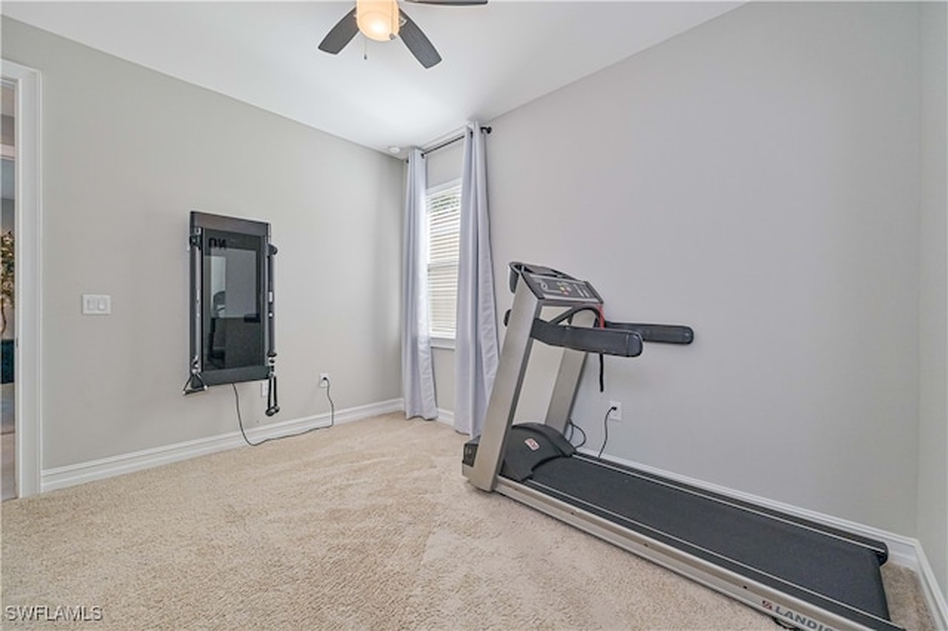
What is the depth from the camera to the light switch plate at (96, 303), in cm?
247.7
